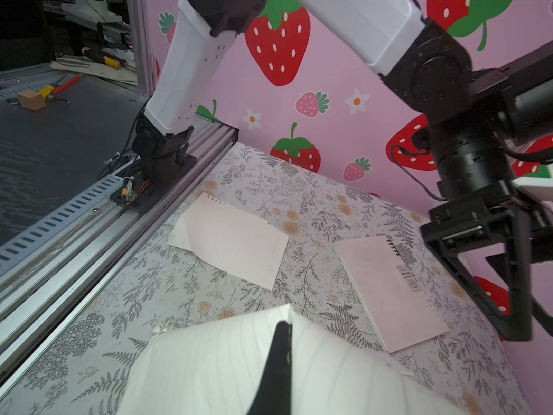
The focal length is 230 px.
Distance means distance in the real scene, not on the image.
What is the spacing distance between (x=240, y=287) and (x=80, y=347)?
0.209 m

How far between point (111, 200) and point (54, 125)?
28.4 cm

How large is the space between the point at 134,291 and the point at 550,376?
68.9cm

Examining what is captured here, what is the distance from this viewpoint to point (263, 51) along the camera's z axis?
611 millimetres

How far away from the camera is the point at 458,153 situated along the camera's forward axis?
0.218 metres

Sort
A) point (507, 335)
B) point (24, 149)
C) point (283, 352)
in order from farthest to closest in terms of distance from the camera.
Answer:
1. point (24, 149)
2. point (507, 335)
3. point (283, 352)

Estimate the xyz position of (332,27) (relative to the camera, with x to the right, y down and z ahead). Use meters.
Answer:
(0.058, -0.172, 0.231)

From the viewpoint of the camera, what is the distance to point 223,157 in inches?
25.42

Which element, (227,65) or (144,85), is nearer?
(227,65)

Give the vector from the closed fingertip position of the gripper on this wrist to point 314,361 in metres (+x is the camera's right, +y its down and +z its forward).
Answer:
(0.005, -0.004, -0.023)

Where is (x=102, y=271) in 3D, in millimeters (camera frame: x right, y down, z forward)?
(-266, 91, 375)

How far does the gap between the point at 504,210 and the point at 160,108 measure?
0.449 meters

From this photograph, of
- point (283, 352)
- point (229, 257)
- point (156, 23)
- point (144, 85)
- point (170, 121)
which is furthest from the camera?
point (144, 85)

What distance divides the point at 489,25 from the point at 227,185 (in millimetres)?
655

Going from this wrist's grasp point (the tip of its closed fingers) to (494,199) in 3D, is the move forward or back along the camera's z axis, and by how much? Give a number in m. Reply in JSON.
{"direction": "forward", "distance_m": 0.081}

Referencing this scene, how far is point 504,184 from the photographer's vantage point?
0.577 ft

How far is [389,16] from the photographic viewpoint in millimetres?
203

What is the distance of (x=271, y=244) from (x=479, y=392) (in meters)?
0.423

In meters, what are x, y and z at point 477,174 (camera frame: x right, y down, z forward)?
(0.188, -0.029, 0.205)

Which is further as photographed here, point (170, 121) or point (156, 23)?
point (156, 23)

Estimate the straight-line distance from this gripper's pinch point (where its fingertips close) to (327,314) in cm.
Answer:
34.5

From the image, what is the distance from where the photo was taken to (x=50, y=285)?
34.3 centimetres

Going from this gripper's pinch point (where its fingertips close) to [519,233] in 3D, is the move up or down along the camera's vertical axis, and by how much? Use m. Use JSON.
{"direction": "up", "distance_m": 0.031}

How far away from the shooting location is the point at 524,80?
18.3 cm

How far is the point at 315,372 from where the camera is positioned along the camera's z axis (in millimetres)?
69

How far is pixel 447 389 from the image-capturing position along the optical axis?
1.190 feet

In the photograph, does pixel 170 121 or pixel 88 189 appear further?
pixel 88 189
